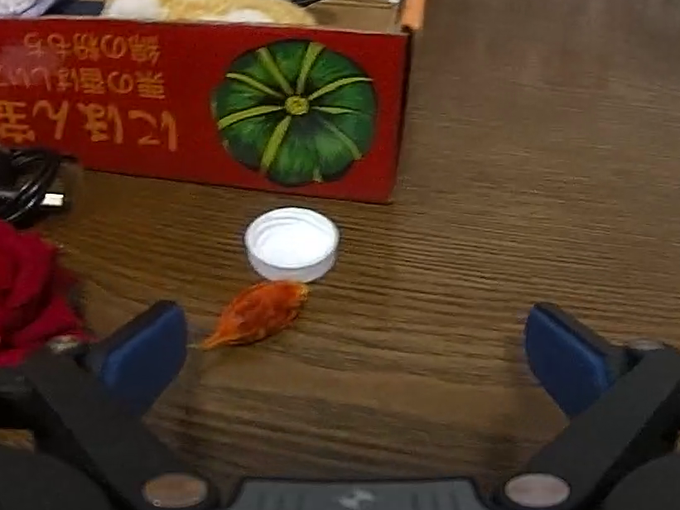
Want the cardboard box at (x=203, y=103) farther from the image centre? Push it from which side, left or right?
right
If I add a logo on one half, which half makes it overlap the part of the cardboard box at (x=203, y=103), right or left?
left
